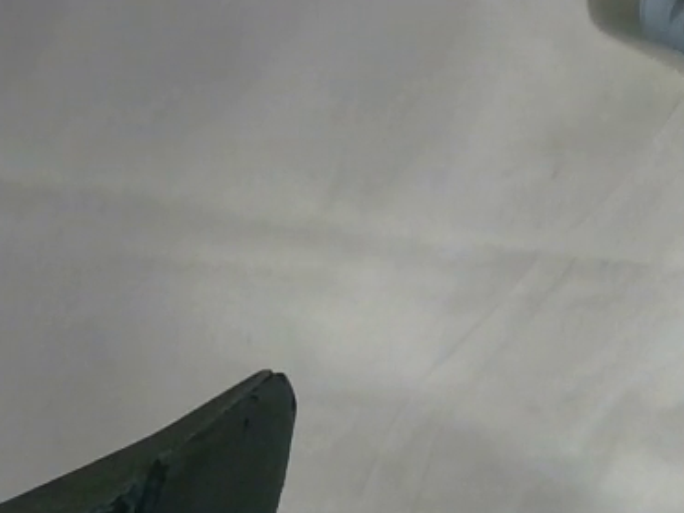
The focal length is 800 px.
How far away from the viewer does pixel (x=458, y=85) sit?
25.6 cm

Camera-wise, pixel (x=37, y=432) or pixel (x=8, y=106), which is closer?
Pixel (x=8, y=106)

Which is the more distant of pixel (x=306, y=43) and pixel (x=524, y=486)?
Pixel (x=524, y=486)

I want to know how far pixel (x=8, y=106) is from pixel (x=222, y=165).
5.5 cm

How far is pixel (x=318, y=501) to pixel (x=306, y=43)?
16.3 cm

